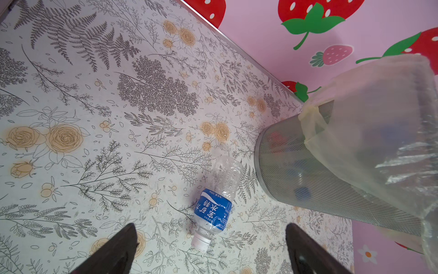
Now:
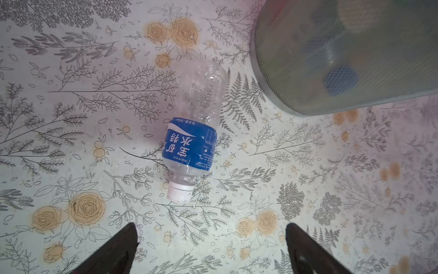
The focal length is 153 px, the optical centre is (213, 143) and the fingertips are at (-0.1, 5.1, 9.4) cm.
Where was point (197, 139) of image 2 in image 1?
[220, 208]
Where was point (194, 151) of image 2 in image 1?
[218, 215]
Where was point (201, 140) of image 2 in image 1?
[223, 209]
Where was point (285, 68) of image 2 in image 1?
[275, 175]
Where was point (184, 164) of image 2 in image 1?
[210, 223]
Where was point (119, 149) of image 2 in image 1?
[166, 202]
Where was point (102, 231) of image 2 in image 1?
[137, 267]
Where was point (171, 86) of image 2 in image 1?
[207, 164]
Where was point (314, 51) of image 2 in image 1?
[292, 175]
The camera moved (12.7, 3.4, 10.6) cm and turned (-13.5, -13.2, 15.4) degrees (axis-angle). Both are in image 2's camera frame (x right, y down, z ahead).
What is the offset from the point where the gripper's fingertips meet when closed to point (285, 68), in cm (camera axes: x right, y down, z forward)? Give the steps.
Match in image 1: (275, 175)
Lens distortion: small, but non-square pixels can throw off triangulation
Depth ≈ 20.8 cm
Right of the camera ≈ 9.8 cm
Down from the camera ≈ -9.6 cm
From the fingertips = (right, down, depth) − fingertips = (9.8, -9.6, 20.8) − (-0.1, 5.1, 9.4) = (9.9, -14.7, 11.4) cm
If I closed now, would that point be between the fingertips? no
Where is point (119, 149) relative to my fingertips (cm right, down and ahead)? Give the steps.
Match in image 1: (166, 202)
Lens distortion: small
Without the rotation = (166, 202) rotated by (13.5, 13.2, -15.4) degrees = (215, 167)
Disparity in x = 215 − 119 = 96 px
Pixels from centre = 215 − 213 = 2 px
Depth = (focal length × move right − pixels from centre × move ahead) / disparity = (153 × 12.7 − 2 × 10.6) / 96 = (1943.1 − 21.2) / 96 = 1921.9 / 96 = 20.0 cm
Right of the camera = (x − centre x) × depth / focal length = (119 − 213) × 20.0 / 153 = -12.3 cm
Down from the camera = (y − centre y) × depth / focal length = (149 − 143) × 20.0 / 153 = 0.8 cm
From the fingertips = (right, down, depth) − fingertips = (-12.3, 0.8, 20.0) − (-0.1, 5.1, 9.4) = (-12.2, -4.3, 10.6) cm
If I closed now, would that point be between the fingertips? no
